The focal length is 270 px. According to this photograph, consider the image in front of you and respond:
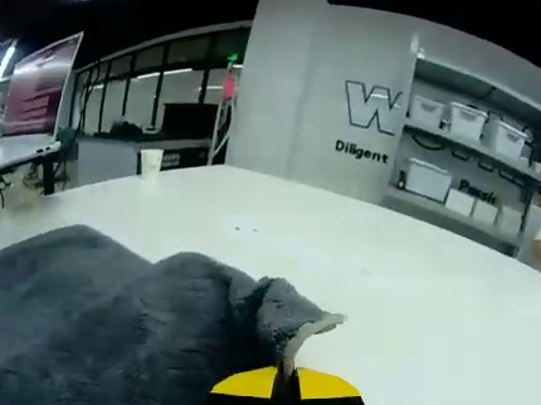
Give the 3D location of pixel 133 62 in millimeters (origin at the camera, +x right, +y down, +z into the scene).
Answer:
(-2533, -2764, 4036)

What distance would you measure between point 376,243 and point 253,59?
2.62 meters

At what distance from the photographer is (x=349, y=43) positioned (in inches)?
89.85

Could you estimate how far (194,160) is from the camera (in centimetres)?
262.9

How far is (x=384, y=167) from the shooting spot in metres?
2.39

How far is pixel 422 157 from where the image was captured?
2195 mm

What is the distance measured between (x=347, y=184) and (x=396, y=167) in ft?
1.71

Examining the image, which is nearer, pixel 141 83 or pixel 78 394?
pixel 78 394

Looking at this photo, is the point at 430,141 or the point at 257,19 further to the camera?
the point at 257,19

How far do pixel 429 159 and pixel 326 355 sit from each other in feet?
8.20

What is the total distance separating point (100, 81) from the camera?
14.730 feet

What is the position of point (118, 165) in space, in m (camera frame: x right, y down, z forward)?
(-1.299, -0.367, 2.017)

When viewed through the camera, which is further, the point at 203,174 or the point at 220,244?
the point at 203,174

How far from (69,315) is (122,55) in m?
5.74

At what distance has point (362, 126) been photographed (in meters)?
2.42

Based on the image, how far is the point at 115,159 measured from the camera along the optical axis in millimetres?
2011

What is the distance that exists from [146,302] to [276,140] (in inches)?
98.76

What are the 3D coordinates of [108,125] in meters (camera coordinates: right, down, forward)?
(-3.237, -1.701, 4.517)

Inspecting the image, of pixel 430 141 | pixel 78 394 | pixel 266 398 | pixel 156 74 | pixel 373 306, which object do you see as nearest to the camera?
pixel 266 398

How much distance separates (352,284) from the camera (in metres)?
0.34

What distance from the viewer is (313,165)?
2659mm

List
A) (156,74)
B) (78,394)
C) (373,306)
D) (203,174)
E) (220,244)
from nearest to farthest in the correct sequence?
1. (78,394)
2. (373,306)
3. (220,244)
4. (203,174)
5. (156,74)

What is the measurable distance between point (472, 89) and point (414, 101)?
0.66 m
